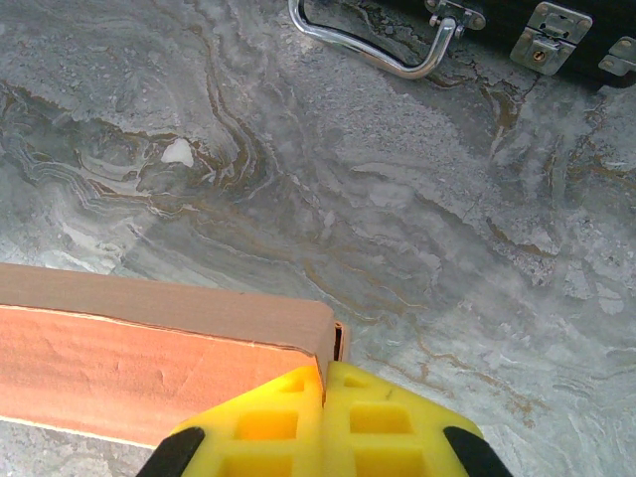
1. Relative move from jaws to the glossy chrome metal handle (millimetres)?
right: 9 / up: 83 / forward: 200
2. Where does the box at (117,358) sit laterally compared with the fingertips (millimetres)?
left: 58
3. Can you tell how far the box is from the camera (millimetres)? Leave out the unit.
108
